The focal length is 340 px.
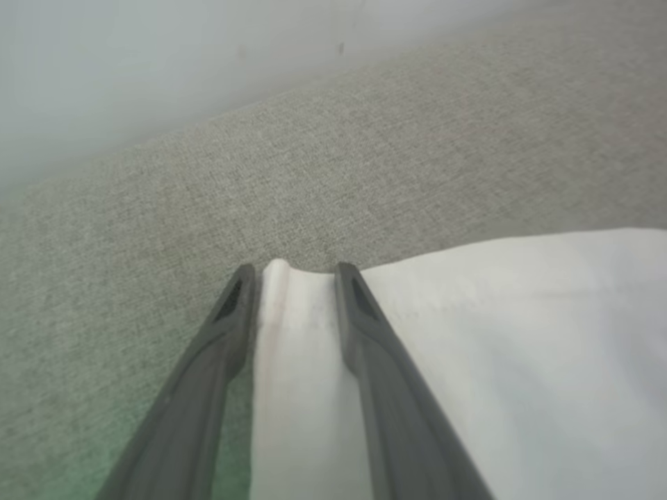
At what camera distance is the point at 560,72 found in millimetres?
151

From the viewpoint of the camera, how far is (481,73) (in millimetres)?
182

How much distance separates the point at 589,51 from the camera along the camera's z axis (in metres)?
0.158

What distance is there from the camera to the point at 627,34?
0.168 m

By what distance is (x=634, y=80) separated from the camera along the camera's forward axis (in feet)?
0.493

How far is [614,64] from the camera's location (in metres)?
0.155

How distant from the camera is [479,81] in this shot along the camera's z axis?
0.610ft

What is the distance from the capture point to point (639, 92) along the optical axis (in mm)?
147
